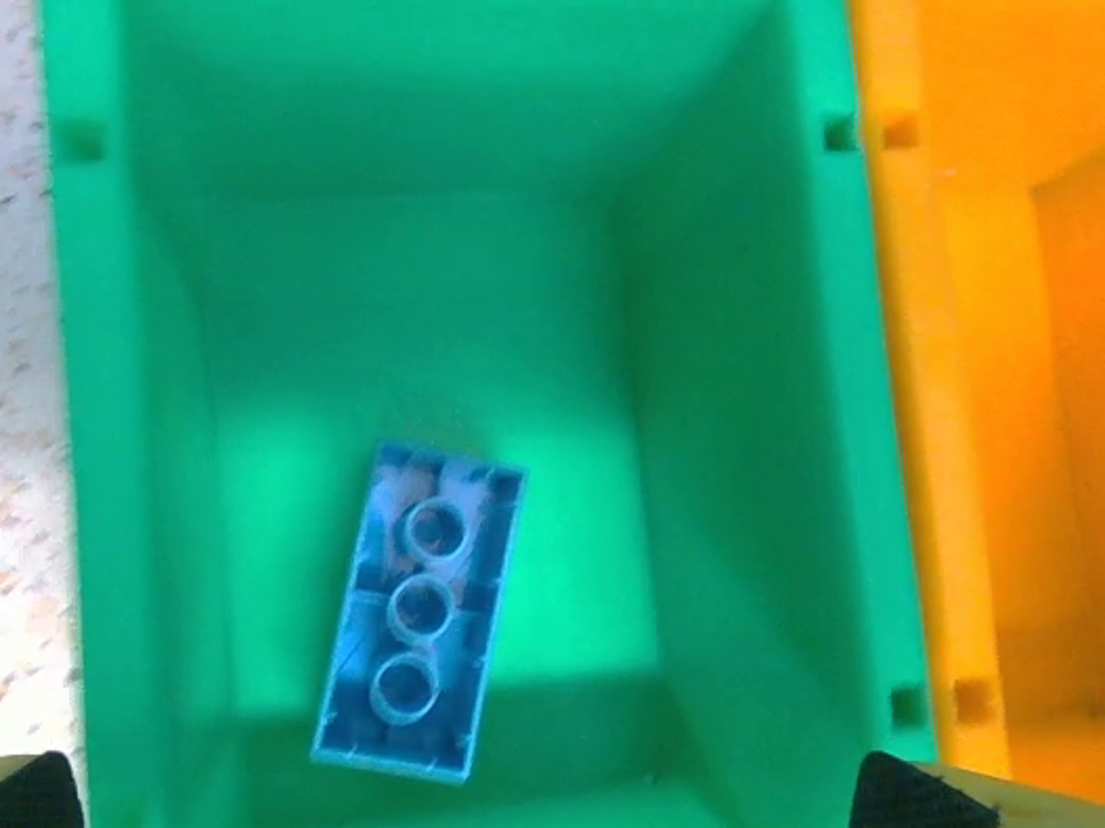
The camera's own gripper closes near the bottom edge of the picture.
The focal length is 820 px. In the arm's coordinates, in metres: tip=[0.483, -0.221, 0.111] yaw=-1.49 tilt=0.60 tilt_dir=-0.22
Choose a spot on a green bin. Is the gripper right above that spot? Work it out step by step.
Green bin: at (141, 525)
Spot straight below the gripper: (399, 711)
Offset right in the picture ≈ -0.040 m
Offset up in the picture ≈ 0.032 m
Picture right, in the arm's axes = (cos(yaw), sin(yaw)) = (cos(-1.49), sin(-1.49)) = (0.081, -0.997)
Picture up, in the arm's axes = (-sin(yaw), cos(yaw)) = (0.997, 0.081)
Move = offset right × picture right + offset up × picture up = -0.040 × (0.081, -0.997) + 0.032 × (0.997, 0.081) = (0.029, 0.042) m
Goal = tip + move = (0.483, -0.221) + (0.029, 0.042) = (0.512, -0.179) m
Distance to move = √(0.029² + 0.042²) = 0.051 m
Lined up (within 0.02 m)? 0.051 ≥ 0.02, so no
